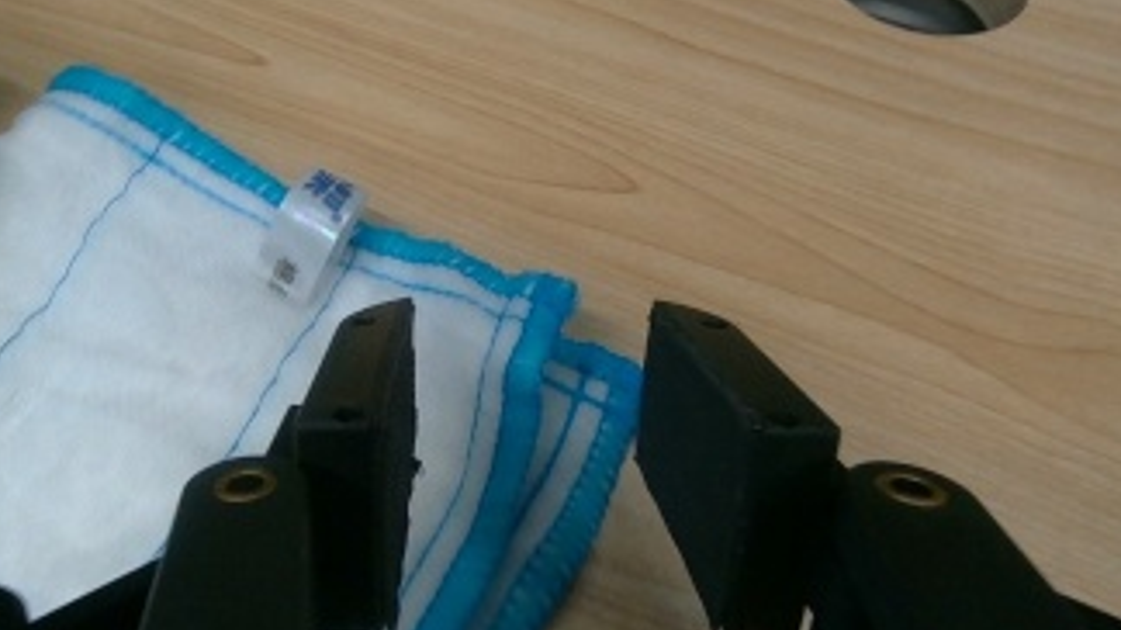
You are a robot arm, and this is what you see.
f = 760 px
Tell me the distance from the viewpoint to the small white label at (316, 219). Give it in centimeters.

I'd estimate 13.6 centimeters.

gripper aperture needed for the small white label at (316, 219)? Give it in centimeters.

I'd put it at 1.3 centimeters.

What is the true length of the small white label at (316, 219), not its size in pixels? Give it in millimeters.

It's about 23 millimeters long.

